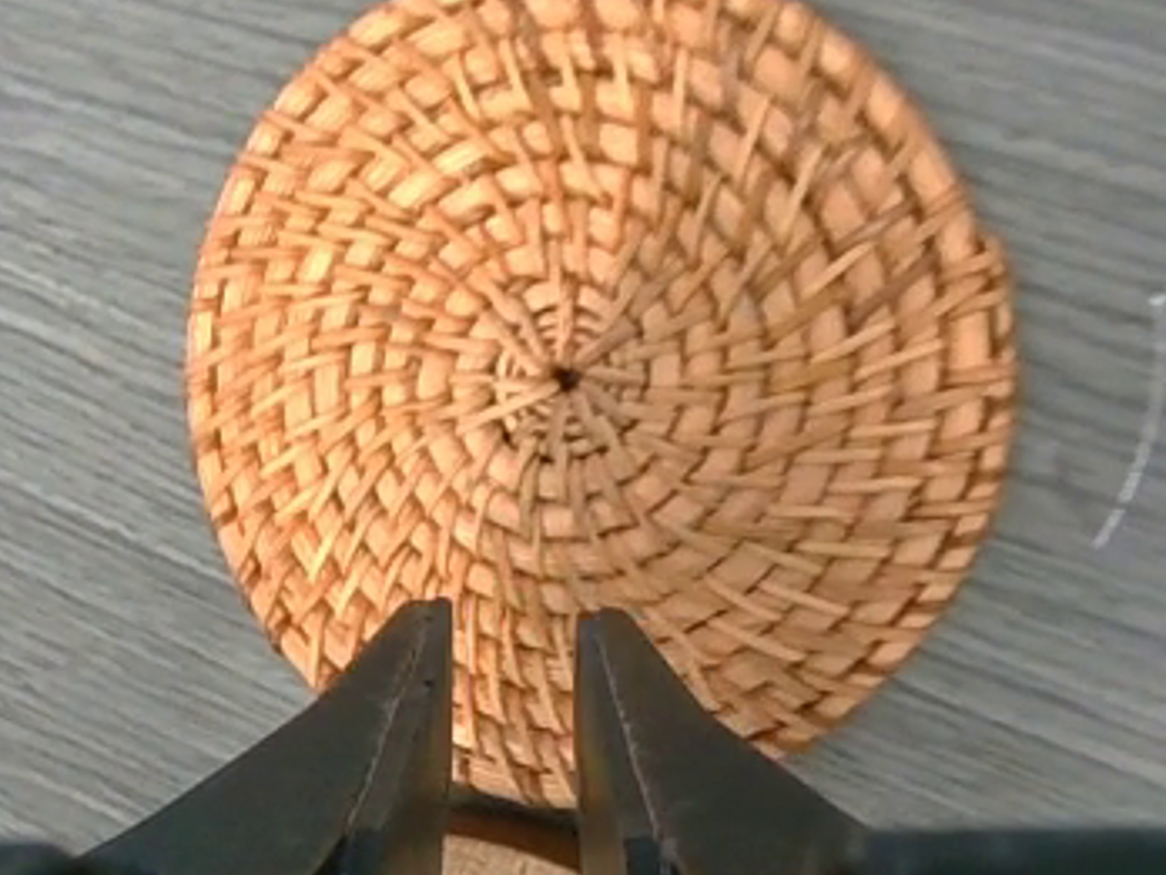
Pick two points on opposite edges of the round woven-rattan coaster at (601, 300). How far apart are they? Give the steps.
True span ≈ 10.7 cm
Edge pixels: (199, 458), (1004, 266)
Span in pixels = √((1004 − 199)² + (458 − 266)²) = 828 px
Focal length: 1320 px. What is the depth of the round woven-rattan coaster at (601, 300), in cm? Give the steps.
Depth = focal length × true span ÷ span in pixels = 1320 × 10.7 ÷ 828 = 17.1 cm
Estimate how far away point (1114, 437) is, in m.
0.15
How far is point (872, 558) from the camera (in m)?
0.15
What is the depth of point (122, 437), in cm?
19.1
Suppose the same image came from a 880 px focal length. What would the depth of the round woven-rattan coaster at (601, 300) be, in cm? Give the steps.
Depth = focal length × true span ÷ span in pixels = 880 × 10.7 ÷ 828 = 11.4 cm
